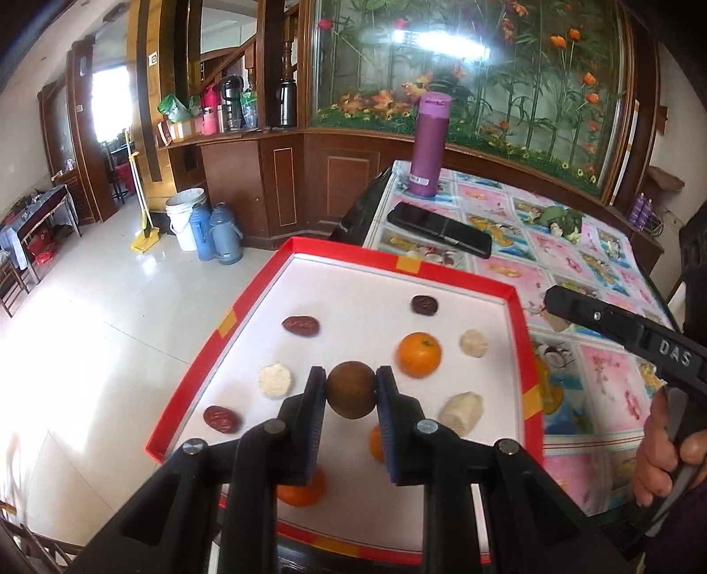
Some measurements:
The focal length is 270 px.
Let me know the depth of the brown round fruit @ <351, 389>. Measure in centimetres. Roughly is fine. Reply in plain English.

The brown round fruit @ <351, 389> appears at a camera distance of 12 centimetres.

For this photo, is the red tray @ <522, 336> or the bottle @ <430, 146> closer to the camera? Reply in plain English.

Of the bottle @ <430, 146> and the red tray @ <522, 336>, the one nearer the lens is the red tray.

What is the direct line distance between the brown round fruit @ <351, 389> and the red tray @ <522, 336>, in centimetres? Roughly is fine. Reply in plain English.

The segment joining the brown round fruit @ <351, 389> and the red tray @ <522, 336> has a length of 19 centimetres.

which one closer to camera, the spot at pixel <213, 450> or the phone @ <440, 230>? Reply in plain English.

Checking the spot at pixel <213, 450> against the phone @ <440, 230>, the one with less depth is the spot at pixel <213, 450>.

